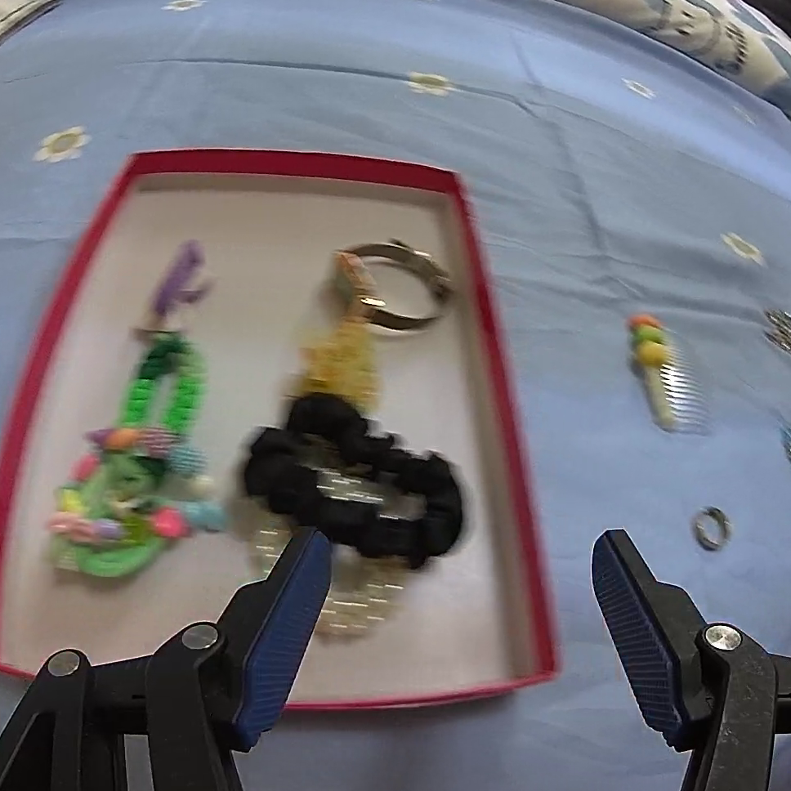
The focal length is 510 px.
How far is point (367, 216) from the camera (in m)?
0.289
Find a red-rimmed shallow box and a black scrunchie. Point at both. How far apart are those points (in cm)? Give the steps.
Red-rimmed shallow box: at (468, 628), depth ≈ 18.7 cm
Black scrunchie: at (278, 477), depth ≈ 16.8 cm
Offset across the image ≈ 9.2 cm
Depth offset = 18.7 - 16.8 = 1.9 cm
Total distance = √(offset across the image² + depth offset²) = √(9.2² + 1.9²) = 9.4 cm
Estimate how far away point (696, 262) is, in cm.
37.4
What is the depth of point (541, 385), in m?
0.263
